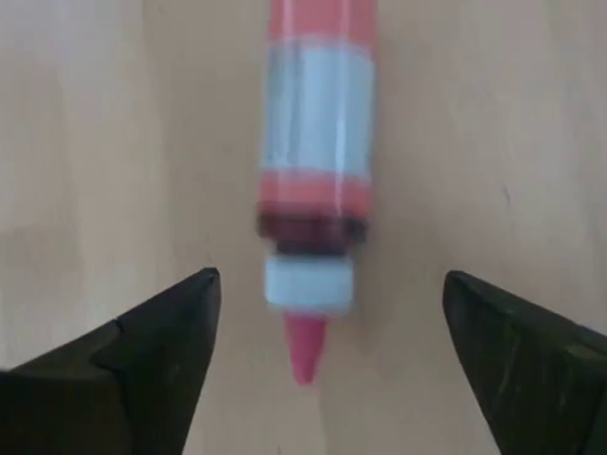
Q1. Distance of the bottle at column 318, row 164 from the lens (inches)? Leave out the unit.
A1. 4.4

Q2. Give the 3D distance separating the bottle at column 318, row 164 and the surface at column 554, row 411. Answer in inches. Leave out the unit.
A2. 2.9

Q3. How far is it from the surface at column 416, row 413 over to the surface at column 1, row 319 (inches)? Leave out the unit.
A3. 7.1

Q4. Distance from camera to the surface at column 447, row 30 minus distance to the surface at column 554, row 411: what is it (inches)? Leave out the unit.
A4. 2.6

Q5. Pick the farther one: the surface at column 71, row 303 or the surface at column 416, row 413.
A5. surface at column 71, row 303

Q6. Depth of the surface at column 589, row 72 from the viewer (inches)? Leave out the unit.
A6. 4.9

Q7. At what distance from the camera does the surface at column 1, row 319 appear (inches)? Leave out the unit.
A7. 7.1

